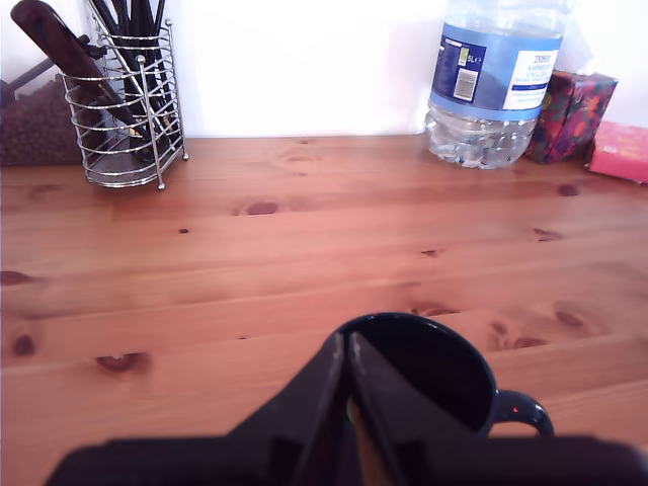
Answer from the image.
Q: Depth check: which is nearer the camera, the spot at pixel (629, 175) or the spot at pixel (615, 118)? Answer in a sentence.
A: In the depth comparison of the spot at pixel (629, 175) and the spot at pixel (615, 118), the closer one is the spot at pixel (629, 175).
Q: Depth check: is the coffee cup seen at (435, 370) in front of the spot at pixel (510, 355) from the camera's point of view? Answer yes or no. If it isn't there, say 'not visible'.
A: Yes
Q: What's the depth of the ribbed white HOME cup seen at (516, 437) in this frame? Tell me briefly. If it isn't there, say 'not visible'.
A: not visible
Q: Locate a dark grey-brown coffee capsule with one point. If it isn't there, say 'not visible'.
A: not visible
Q: distance from camera to the spot at pixel (152, 348)? Answer in a sentence.
A: Looking through the camera, the spot at pixel (152, 348) is about 0.337 metres away.
